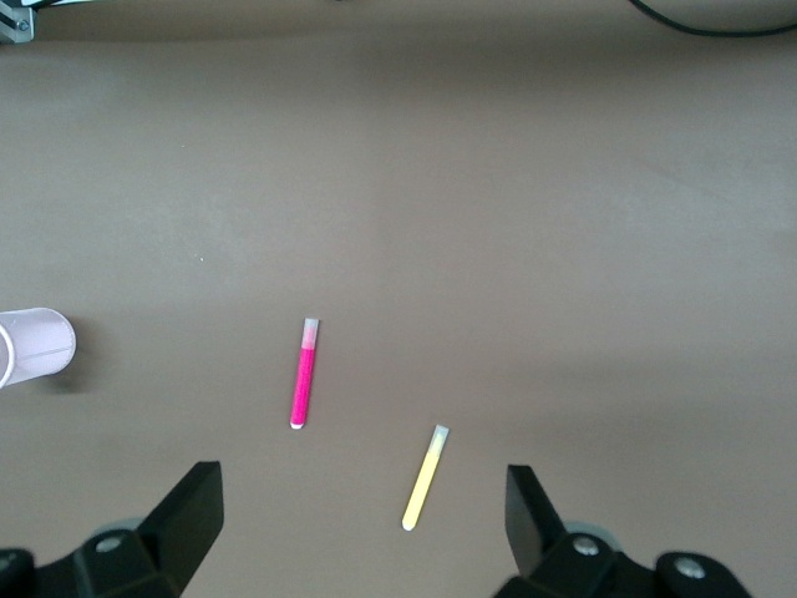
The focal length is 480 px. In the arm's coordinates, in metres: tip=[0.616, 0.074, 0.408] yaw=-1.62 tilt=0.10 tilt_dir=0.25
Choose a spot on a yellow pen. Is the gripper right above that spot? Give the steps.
Yellow pen: at (425, 479)
Spot straight below the gripper: (399, 344)
Offset right in the picture ≈ 0.028 m
Offset up in the picture ≈ -0.164 m
Picture right, in the arm's axes = (cos(yaw), sin(yaw)) = (cos(-1.62), sin(-1.62)) = (-0.049, -0.999)
Picture up, in the arm's axes = (-sin(yaw), cos(yaw)) = (0.999, -0.049)
Move = offset right × picture right + offset up × picture up = 0.028 × (-0.049, -0.999) + (-0.164) × (0.999, -0.049) = (-0.165, -0.020) m
Goal = tip + move = (0.616, 0.074) + (-0.165, -0.020) = (0.451, 0.054) m
Distance to move = √((-0.165)² + (-0.020)²) = 0.166 m
Lined up (within 0.02 m)? 0.166 ≥ 0.02, so no
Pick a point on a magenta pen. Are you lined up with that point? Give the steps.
Magenta pen: at (304, 373)
Spot straight below the gripper: (399, 344)
Offset right in the picture ≈ -0.114 m
Offset up in the picture ≈ -0.034 m
Picture right, in the arm's axes = (cos(yaw), sin(yaw)) = (cos(-1.62), sin(-1.62)) = (-0.049, -0.999)
Picture up, in the arm's axes = (-sin(yaw), cos(yaw)) = (0.999, -0.049)
Move = offset right × picture right + offset up × picture up = -0.114 × (-0.049, -0.999) + (-0.034) × (0.999, -0.049) = (-0.028, 0.116) m
Goal = tip + move = (0.616, 0.074) + (-0.028, 0.116) = (0.588, 0.190) m
Distance to move = √((-0.028)² + 0.116²) = 0.119 m
Lined up (within 0.02 m)? 0.119 ≥ 0.02, so no
